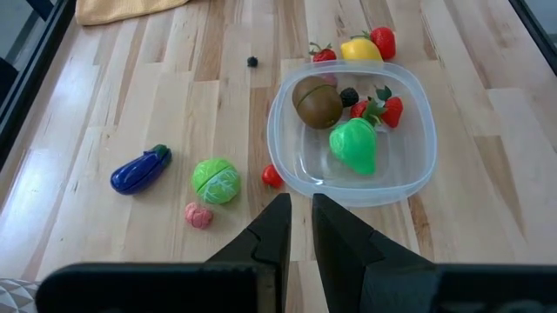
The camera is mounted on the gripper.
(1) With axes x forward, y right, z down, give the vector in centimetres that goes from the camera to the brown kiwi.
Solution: (32.4, 4.2, -6.4)
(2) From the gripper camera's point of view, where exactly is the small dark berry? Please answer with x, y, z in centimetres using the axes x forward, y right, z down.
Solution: (39.7, -4.0, -13.6)
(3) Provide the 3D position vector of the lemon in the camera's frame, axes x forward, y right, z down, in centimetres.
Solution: (36.6, 10.5, -14.2)
